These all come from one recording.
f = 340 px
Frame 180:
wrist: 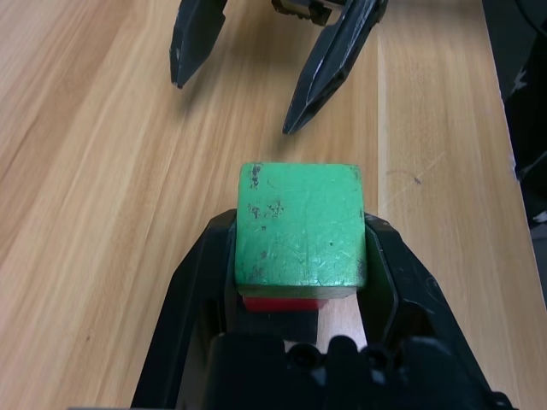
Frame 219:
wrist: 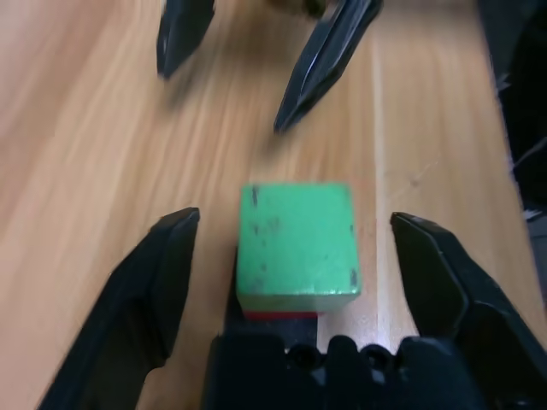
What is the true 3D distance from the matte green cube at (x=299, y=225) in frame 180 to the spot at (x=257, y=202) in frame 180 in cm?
1.5 cm
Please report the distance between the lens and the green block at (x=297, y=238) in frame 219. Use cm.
11.8 cm
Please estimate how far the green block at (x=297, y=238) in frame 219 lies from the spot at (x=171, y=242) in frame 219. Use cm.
4.4 cm
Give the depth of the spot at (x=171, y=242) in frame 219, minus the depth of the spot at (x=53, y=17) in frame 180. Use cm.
-21.5 cm
